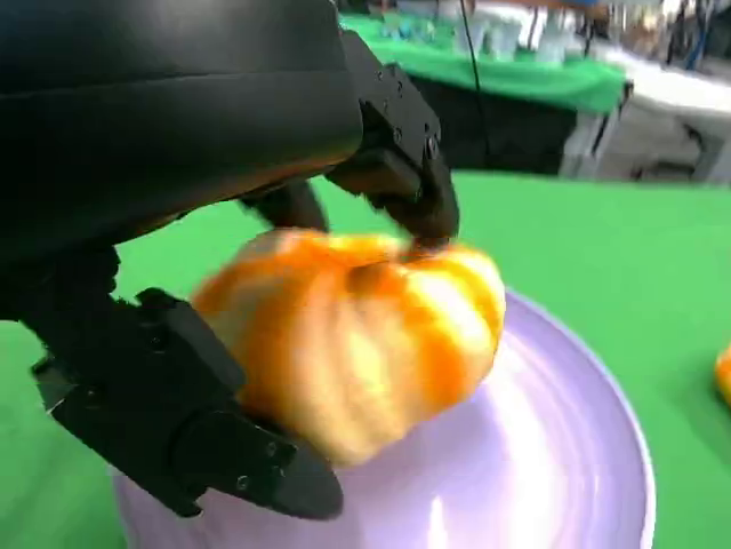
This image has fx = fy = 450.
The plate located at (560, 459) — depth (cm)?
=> Its depth is about 18 centimetres.
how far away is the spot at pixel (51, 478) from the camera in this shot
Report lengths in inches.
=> Roughly 6 inches.
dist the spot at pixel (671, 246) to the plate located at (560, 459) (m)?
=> Estimated: 0.29 metres.
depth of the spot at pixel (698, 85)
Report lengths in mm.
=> That's 1093 millimetres.
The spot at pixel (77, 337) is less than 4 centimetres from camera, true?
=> nope
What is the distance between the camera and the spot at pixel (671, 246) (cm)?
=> It's about 39 centimetres away.
